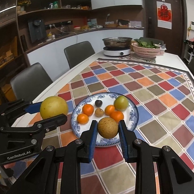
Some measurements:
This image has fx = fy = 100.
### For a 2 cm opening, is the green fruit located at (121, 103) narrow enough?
no

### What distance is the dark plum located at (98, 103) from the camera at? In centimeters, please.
34.0 cm

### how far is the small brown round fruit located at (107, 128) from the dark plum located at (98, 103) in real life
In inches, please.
9.4 in

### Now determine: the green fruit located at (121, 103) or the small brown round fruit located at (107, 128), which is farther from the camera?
the green fruit

